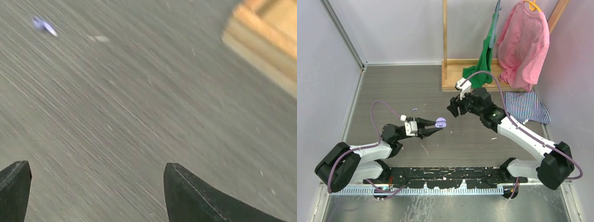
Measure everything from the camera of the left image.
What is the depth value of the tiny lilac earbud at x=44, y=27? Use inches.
16 in.
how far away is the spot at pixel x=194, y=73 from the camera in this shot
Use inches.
16 in.
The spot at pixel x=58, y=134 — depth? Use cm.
36 cm.
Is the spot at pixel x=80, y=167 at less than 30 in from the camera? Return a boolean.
True
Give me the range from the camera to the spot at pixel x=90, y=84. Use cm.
38 cm.
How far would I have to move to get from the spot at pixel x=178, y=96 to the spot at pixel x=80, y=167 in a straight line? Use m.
0.13 m.
